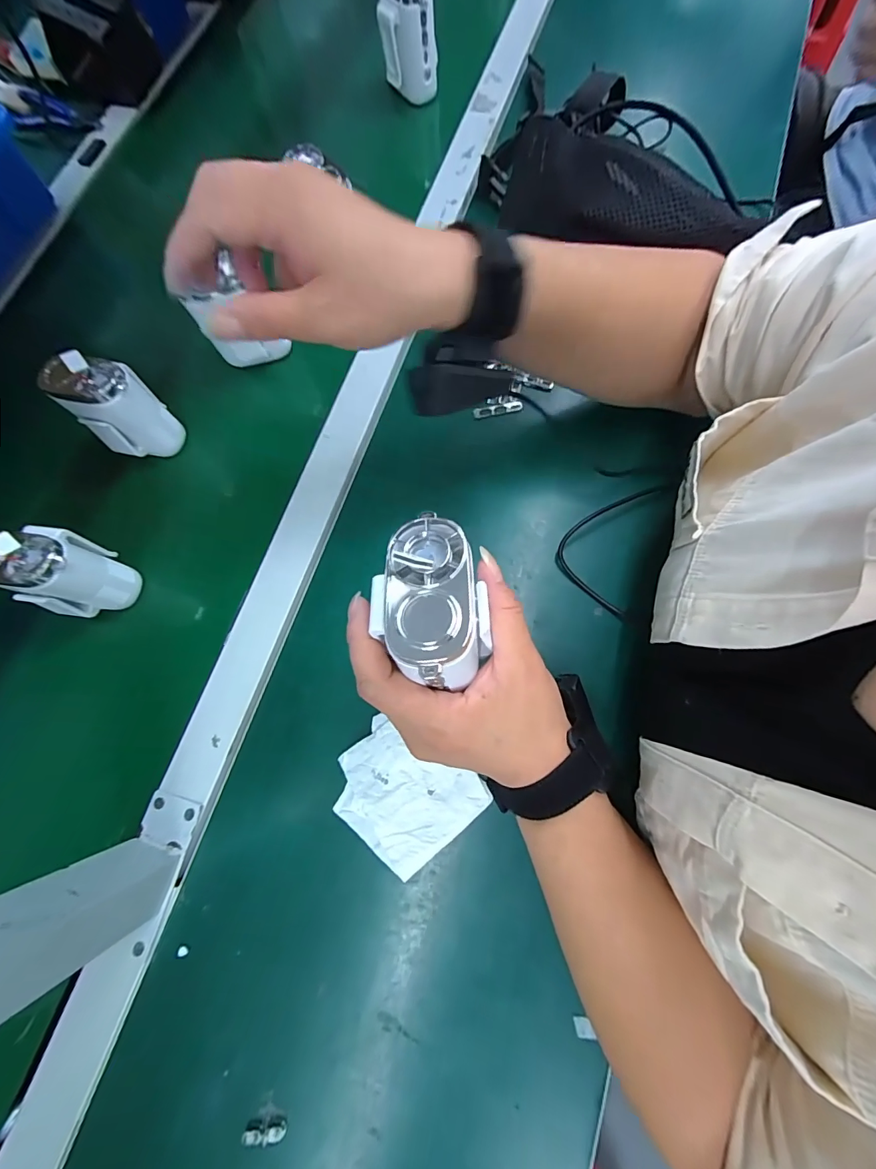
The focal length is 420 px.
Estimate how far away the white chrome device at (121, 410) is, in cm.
34.8
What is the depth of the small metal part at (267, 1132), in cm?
25.1
